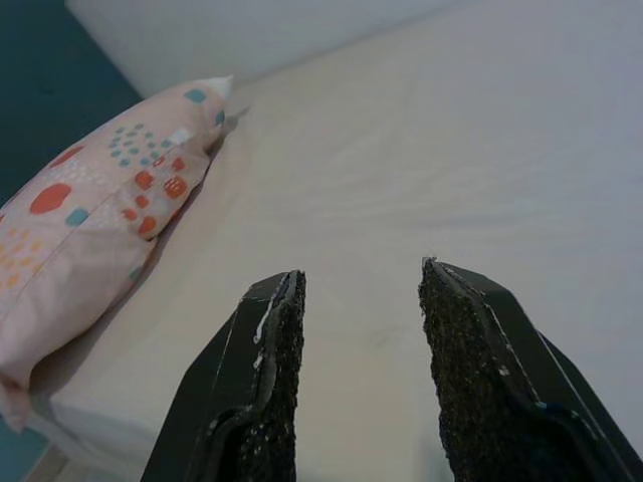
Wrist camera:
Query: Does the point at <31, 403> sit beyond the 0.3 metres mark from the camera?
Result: Yes
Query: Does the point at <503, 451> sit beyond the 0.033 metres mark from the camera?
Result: Yes
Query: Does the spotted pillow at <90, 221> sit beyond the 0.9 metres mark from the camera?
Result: No
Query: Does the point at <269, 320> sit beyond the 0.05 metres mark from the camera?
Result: Yes
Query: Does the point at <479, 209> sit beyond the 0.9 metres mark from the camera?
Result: No
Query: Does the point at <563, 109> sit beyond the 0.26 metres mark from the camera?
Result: Yes
